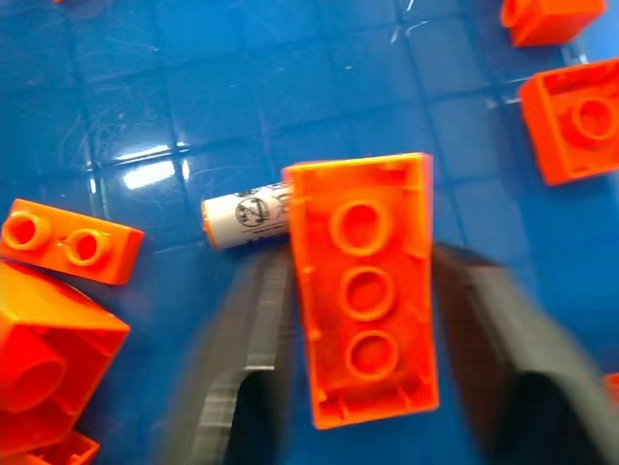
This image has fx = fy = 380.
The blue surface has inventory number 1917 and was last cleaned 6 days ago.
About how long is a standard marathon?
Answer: A standard marathon is about 42.2 kilometres long.
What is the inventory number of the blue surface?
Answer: The inventory number of the blue surface is 1917.
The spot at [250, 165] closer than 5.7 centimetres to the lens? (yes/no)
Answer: no
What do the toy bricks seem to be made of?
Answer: Plastic
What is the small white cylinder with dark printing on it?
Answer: A battery
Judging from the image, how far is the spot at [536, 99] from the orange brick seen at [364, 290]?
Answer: 9.6 centimetres
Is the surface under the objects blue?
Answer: Yes, the surface under the objects is blue.
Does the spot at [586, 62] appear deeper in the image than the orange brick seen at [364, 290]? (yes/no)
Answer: yes
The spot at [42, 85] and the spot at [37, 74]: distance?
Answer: 0.5 centimetres
